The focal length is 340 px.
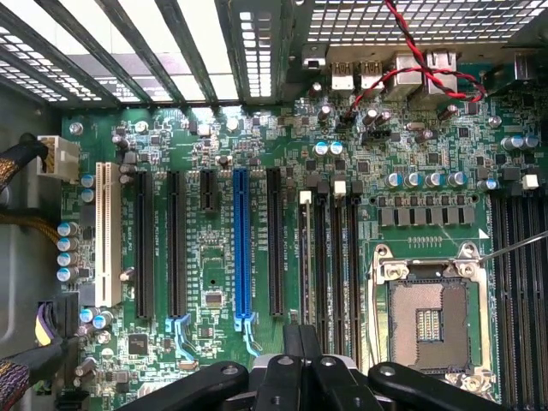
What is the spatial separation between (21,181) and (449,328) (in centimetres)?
27.0

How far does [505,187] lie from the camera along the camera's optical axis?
0.671ft

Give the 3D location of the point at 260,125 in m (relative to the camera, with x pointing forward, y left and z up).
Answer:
(0.219, 0.008, 0.055)

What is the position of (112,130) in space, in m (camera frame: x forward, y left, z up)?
(0.217, 0.104, 0.051)

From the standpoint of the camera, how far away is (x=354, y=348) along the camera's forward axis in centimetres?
21.0

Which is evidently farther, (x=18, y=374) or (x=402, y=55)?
(x=402, y=55)

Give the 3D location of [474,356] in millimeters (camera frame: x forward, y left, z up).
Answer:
(211, -128, -93)

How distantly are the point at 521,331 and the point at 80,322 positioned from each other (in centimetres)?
27.6

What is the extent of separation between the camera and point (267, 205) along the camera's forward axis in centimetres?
20.7

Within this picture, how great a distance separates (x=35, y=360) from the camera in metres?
0.147

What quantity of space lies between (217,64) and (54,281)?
6.59 inches

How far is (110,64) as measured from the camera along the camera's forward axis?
162 mm

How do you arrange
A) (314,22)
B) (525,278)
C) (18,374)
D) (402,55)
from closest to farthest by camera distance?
(18,374) → (314,22) → (402,55) → (525,278)

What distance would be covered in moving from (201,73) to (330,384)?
154 millimetres

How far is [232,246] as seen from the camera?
0.215 meters

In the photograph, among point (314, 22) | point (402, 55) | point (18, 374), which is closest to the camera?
point (18, 374)

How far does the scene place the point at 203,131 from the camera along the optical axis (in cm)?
21.6

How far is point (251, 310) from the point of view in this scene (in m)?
0.210

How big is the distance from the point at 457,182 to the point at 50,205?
0.255m

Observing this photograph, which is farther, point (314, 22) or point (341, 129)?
point (341, 129)

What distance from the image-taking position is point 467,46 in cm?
18.8

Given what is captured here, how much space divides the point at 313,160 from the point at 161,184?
0.099 m

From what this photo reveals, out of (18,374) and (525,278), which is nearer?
(18,374)
